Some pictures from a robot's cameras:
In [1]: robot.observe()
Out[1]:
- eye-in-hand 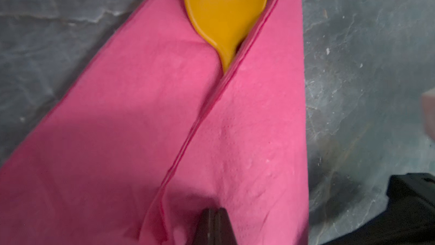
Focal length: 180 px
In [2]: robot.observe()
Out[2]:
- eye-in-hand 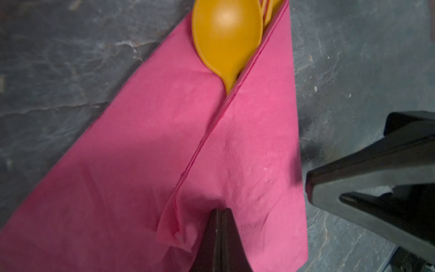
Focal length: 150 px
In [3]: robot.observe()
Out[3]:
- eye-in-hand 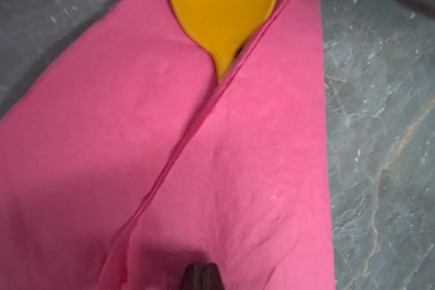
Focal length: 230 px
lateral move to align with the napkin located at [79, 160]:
0.04 meters left
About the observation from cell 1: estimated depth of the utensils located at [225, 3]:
0.08 meters
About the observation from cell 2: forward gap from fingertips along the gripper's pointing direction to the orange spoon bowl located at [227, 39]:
0.04 meters
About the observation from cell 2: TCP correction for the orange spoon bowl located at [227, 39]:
0.01 meters right, then 0.09 meters up
